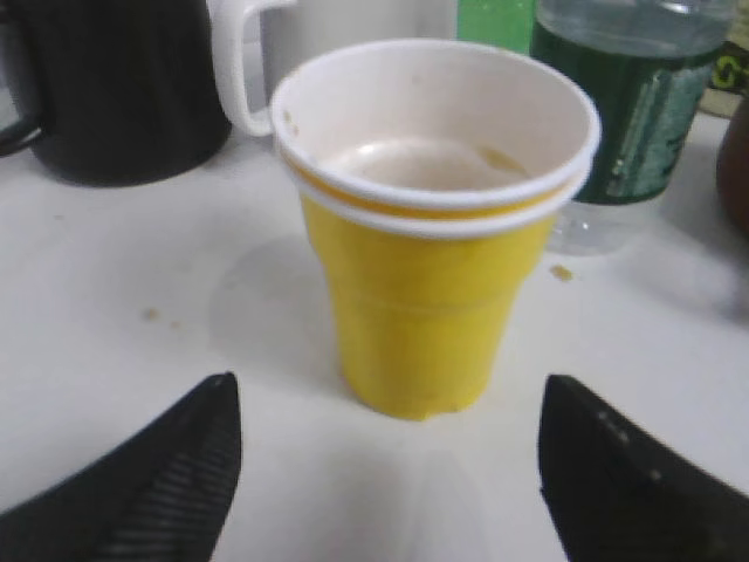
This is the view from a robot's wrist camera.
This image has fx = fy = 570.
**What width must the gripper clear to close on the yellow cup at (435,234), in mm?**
60 millimeters or so.

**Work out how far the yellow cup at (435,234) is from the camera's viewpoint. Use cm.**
Approximately 10.8 centimeters.

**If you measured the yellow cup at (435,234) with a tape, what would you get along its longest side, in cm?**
Probably 8.7 centimeters.

